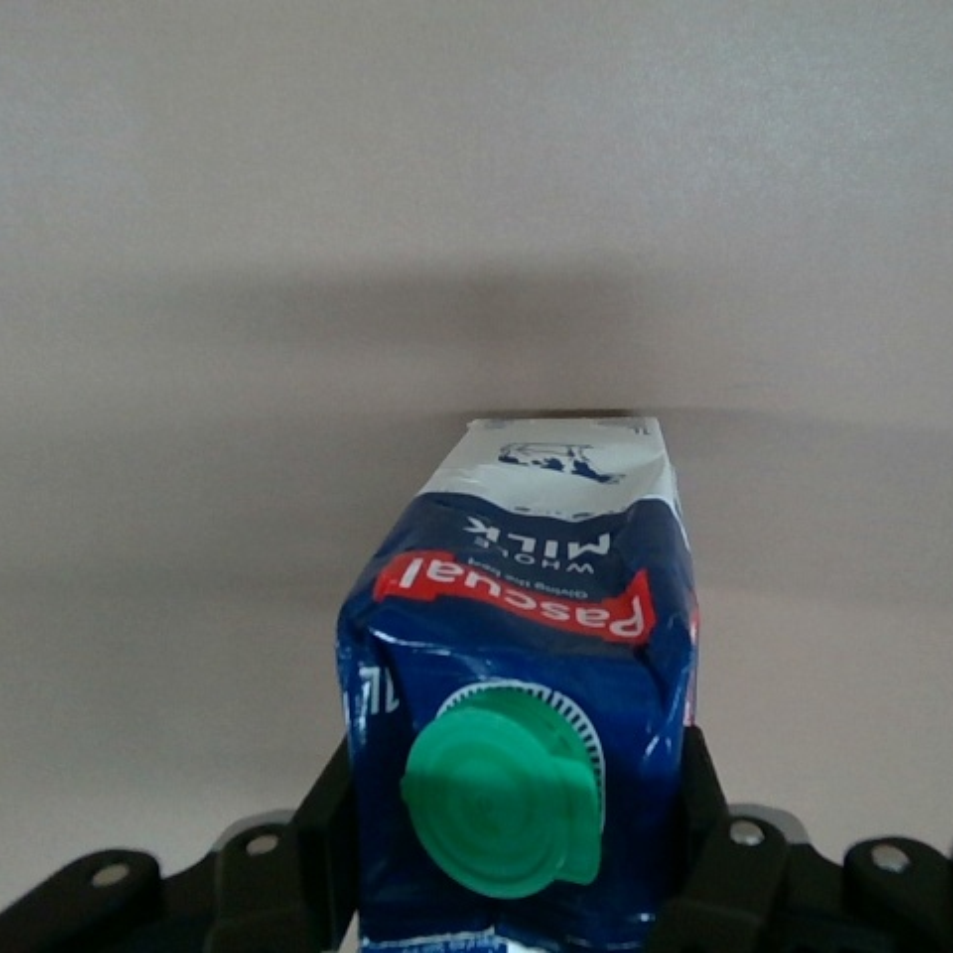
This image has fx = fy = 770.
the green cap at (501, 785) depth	4.9 in.
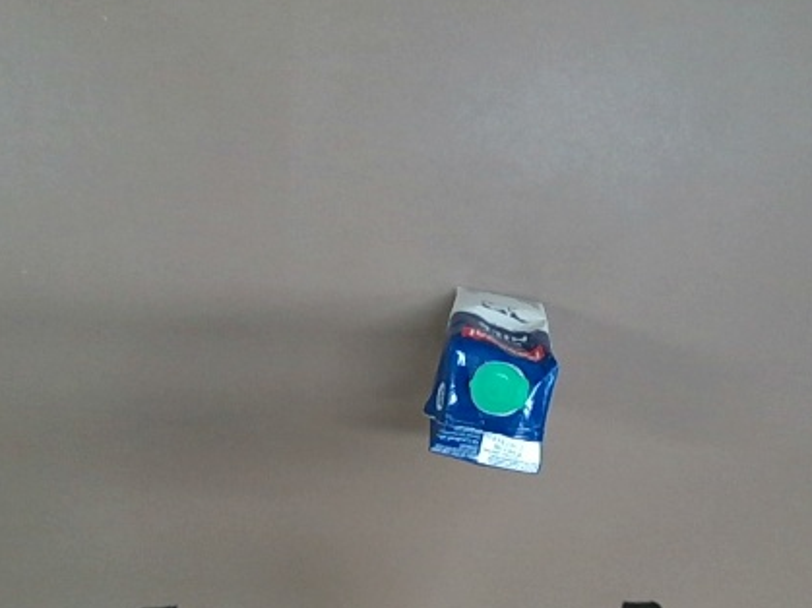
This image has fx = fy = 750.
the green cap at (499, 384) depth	17.6 in.
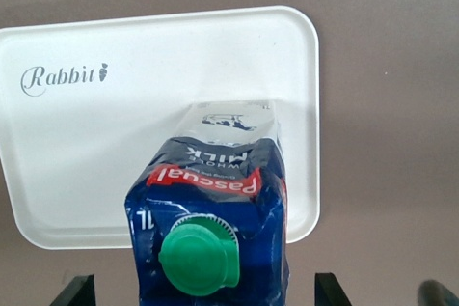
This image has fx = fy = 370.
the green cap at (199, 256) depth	6.0 in.
